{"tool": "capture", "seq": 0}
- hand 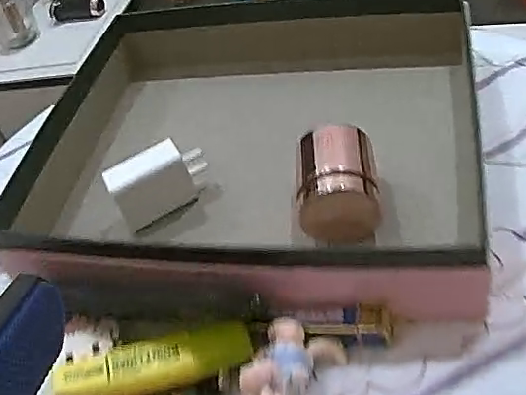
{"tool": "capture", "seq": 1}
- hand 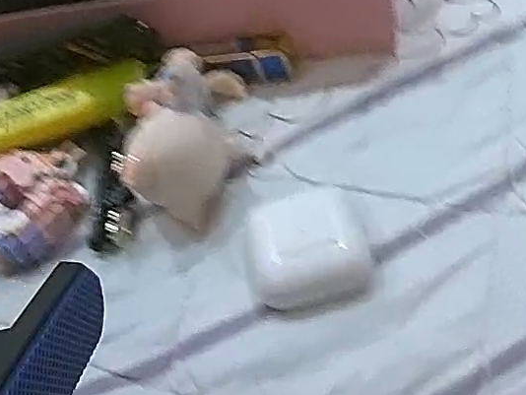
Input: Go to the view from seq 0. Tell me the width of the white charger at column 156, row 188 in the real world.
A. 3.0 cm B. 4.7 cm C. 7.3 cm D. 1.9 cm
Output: B.
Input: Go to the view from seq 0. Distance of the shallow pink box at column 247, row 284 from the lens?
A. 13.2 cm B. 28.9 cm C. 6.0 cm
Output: B.
